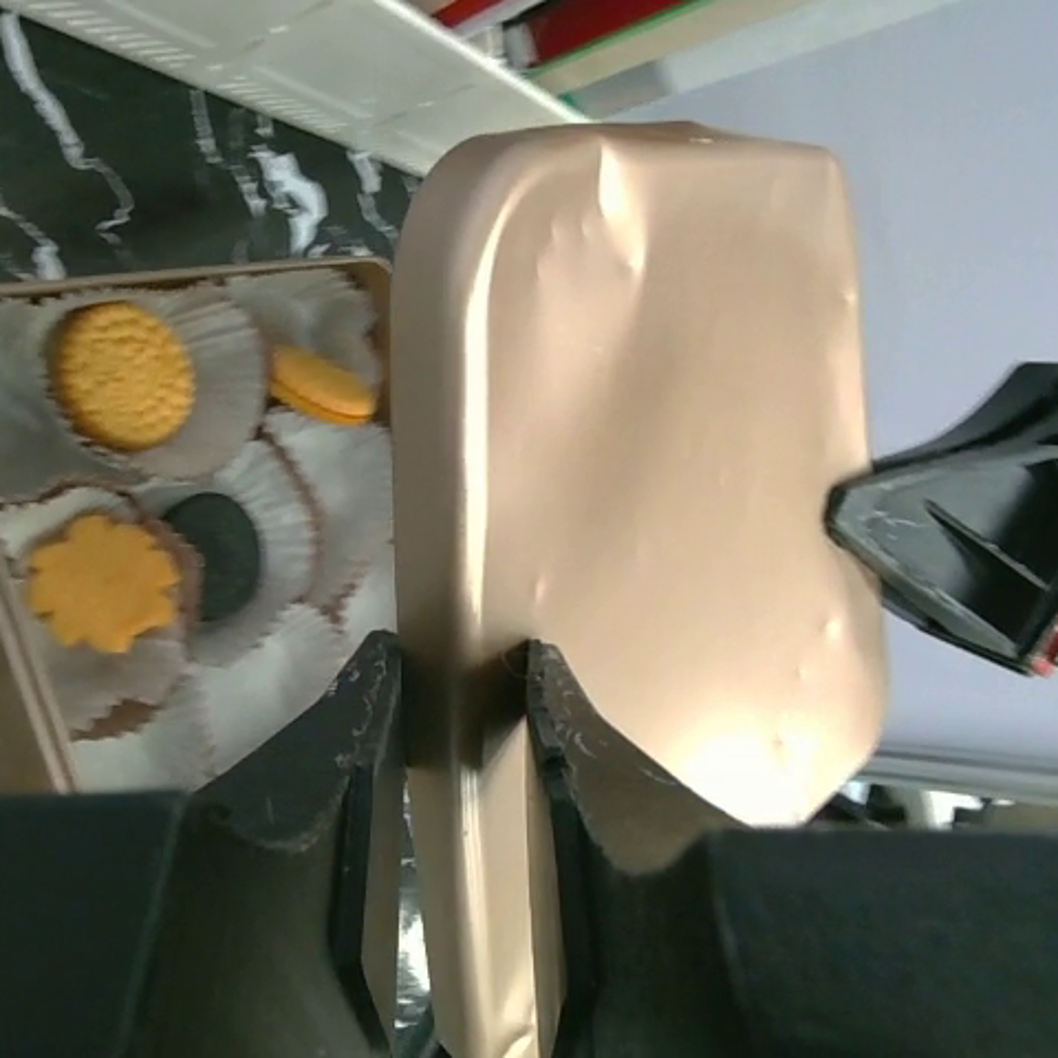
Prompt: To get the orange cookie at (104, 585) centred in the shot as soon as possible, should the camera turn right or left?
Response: left

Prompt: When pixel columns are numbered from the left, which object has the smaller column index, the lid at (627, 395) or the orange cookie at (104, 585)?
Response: the orange cookie

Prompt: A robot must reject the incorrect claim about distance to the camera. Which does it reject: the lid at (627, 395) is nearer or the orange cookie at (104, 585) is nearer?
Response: the orange cookie is nearer

